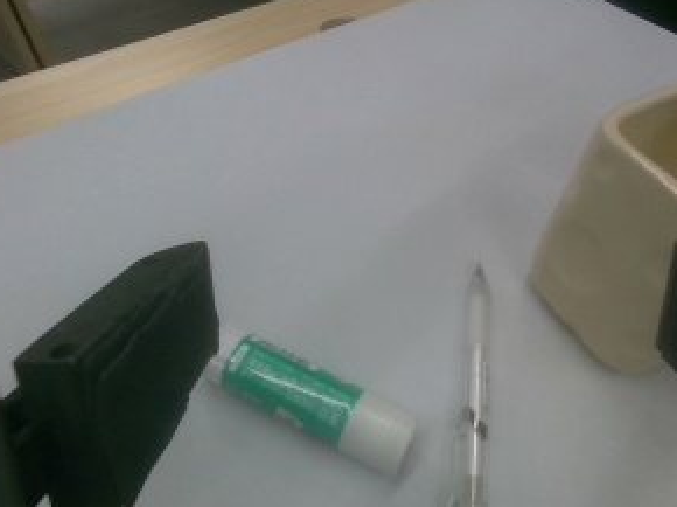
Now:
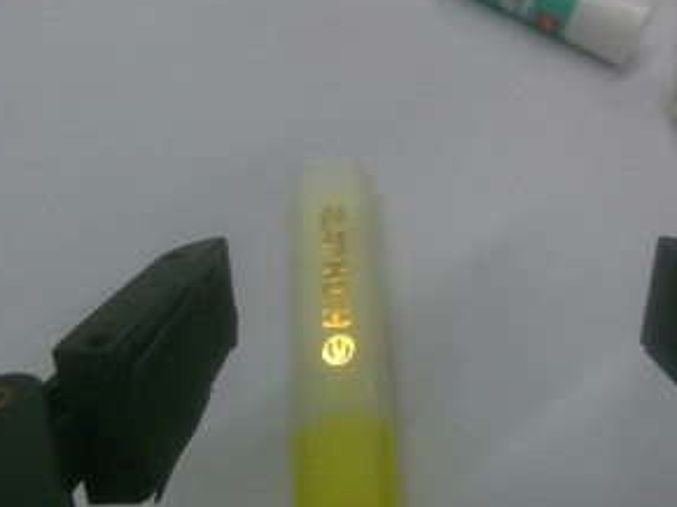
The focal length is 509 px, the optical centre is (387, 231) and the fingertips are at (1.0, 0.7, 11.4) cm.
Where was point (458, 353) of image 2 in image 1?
out of view
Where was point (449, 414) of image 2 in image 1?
out of view
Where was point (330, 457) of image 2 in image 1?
out of view
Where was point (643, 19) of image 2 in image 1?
[408, 440]
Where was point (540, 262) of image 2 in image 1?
out of view
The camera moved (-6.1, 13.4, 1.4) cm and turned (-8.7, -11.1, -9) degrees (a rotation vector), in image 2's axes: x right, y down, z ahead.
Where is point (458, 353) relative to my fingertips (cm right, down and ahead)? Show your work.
Same point in image 1: out of view, so can't triangulate
Depth by eye ≈ 14.3 cm
Right of the camera = (x − centre x) × depth ÷ focal length = (458 − 387) × 14.3 ÷ 509 = 2.0 cm
Down from the camera = (y − centre y) × depth ÷ focal length = (353 − 231) × 14.3 ÷ 509 = 3.4 cm
From the fingertips = (right, down, depth) − fingertips = (2.0, 3.4, 14.3) − (1.0, 0.7, 11.4) = (1.0, 2.7, 2.9) cm
Between the fingers? no
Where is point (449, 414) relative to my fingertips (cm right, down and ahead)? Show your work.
Same point in image 1: out of view, so can't triangulate
Depth by eye ≈ 13.5 cm
Right of the camera = (x − centre x) × depth ÷ focal length = (449 − 387) × 13.5 ÷ 509 = 1.6 cm
Down from the camera = (y − centre y) × depth ÷ focal length = (414 − 231) × 13.5 ÷ 509 = 4.9 cm
From the fingertips = (right, down, depth) − fingertips = (1.6, 4.9, 13.5) − (1.0, 0.7, 11.4) = (0.6, 4.2, 2.1) cm
Between the fingers? no
